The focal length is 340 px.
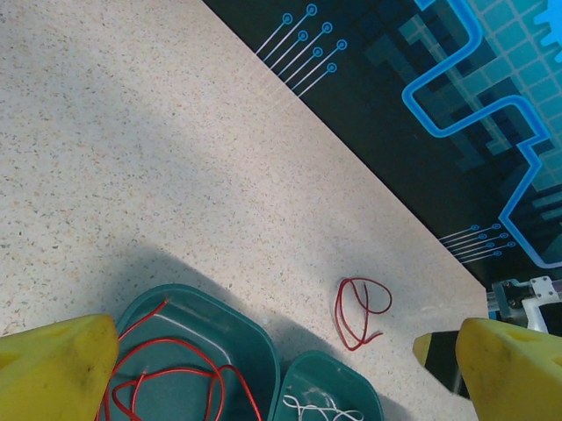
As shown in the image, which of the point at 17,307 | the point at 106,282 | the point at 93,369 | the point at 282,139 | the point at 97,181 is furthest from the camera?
the point at 282,139

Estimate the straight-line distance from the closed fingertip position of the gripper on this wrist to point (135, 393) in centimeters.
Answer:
27.4

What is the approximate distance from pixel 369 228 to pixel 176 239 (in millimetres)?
393

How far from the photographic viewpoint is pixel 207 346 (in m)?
0.358

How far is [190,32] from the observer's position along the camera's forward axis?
0.525 metres

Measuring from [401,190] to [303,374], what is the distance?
489 millimetres

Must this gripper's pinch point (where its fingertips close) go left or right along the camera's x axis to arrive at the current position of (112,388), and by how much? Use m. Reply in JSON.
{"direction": "left", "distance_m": 0.145}

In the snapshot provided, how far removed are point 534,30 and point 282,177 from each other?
1.385 feet

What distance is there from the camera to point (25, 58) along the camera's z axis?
0.348 meters

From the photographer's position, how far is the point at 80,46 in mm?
392

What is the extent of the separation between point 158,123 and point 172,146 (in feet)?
0.109

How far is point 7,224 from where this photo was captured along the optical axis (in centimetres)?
28.8

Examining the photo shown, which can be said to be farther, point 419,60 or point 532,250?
point 532,250

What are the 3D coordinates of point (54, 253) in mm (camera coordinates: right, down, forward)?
(-203, 39, 303)

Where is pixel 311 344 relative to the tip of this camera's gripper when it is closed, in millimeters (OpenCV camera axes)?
(39, 146, 365)

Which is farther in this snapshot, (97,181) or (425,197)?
(425,197)

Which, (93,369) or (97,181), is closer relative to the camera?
(93,369)

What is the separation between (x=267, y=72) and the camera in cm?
61.9

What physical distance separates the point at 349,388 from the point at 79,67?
1.620 ft

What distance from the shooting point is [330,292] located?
0.518 meters

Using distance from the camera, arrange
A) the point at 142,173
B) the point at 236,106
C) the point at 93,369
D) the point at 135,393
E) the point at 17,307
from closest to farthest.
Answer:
the point at 93,369 → the point at 17,307 → the point at 135,393 → the point at 142,173 → the point at 236,106

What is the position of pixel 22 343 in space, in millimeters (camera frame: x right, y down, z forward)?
(-56, 29, 74)

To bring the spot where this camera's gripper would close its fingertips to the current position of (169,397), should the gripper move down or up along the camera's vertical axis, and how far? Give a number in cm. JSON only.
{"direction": "down", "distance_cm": 14.2}

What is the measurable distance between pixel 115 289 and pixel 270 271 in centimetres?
19.7

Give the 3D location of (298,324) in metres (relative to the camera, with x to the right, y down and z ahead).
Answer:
(0.023, 0.152, 0.455)

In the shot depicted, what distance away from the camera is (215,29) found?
56.7 cm

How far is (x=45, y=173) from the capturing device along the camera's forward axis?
32.1 cm
